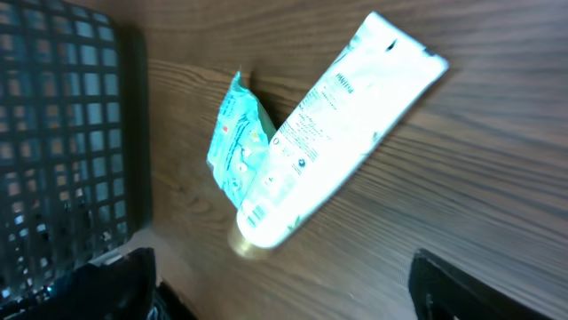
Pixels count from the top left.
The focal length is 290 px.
Q1. Order the surface at [60, 157] and the surface at [327, 151] by distance to the camera: which is closest?
A1. the surface at [327, 151]

Q2. I need the actual distance from the surface at [552, 233] to the surface at [486, 207], not the on-screen one. [inches] Write numbers in words.
A2. one inch

Q3. Distance from the surface at [327, 151] to the surface at [370, 306]? [inches] Write numbers in words.
A3. five inches

Q4. From the surface at [284, 66], how far is the surface at [60, 157]? [inches] Write numbers in words.
A4. twelve inches

Q5. Can you see whether the surface at [258, 38] or the surface at [552, 233] is farther from the camera?
A5. the surface at [258, 38]

